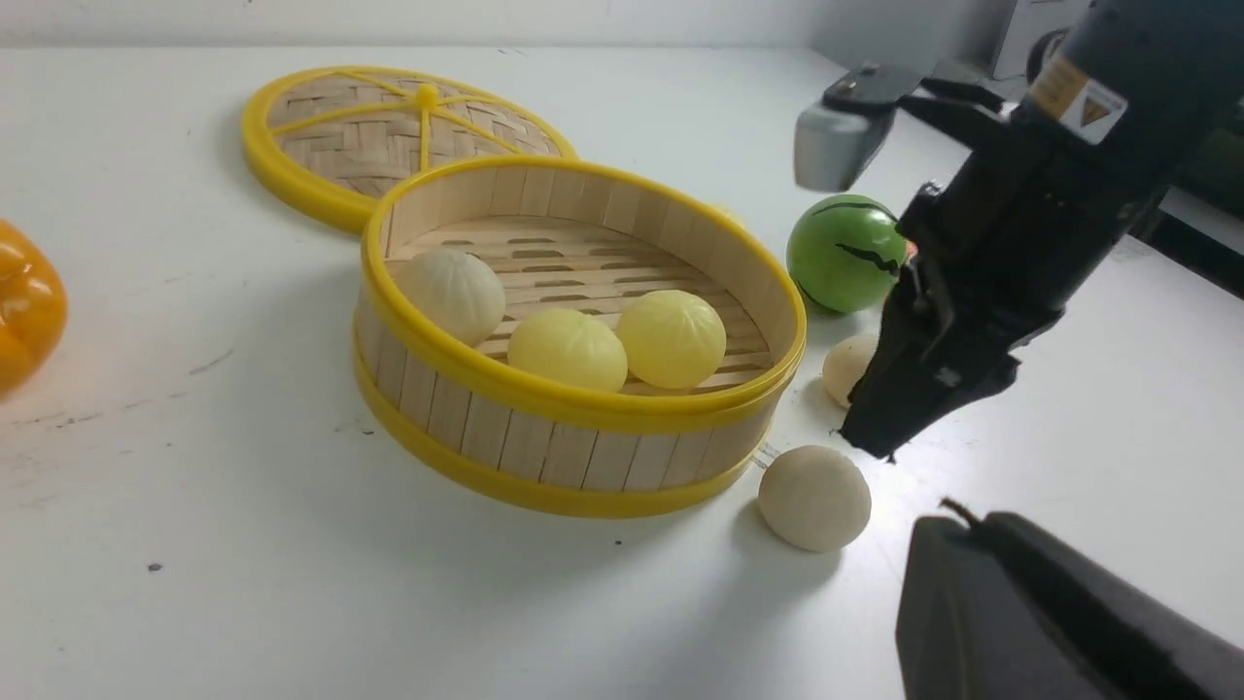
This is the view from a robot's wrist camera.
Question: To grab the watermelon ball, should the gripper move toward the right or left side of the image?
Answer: right

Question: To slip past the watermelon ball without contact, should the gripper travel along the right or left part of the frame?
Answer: left

